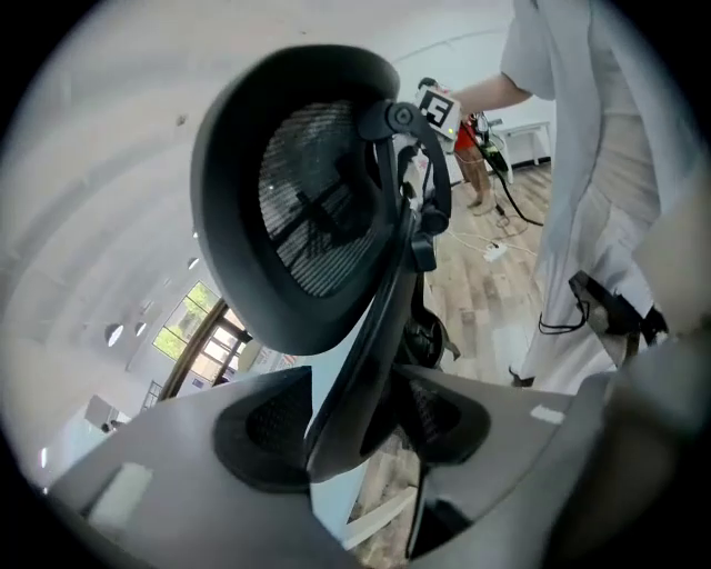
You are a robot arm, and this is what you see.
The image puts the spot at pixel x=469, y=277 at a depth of 1.2 m.
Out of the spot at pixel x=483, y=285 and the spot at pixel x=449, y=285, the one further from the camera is the spot at pixel x=449, y=285.
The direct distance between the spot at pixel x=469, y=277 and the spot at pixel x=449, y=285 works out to 0.2 m.
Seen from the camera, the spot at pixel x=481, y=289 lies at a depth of 1.1 m.
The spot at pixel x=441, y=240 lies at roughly 1.8 m from the camera.
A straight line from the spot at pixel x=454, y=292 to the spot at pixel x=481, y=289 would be 0.2 m long.
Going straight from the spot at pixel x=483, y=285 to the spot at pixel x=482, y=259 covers 0.3 m.
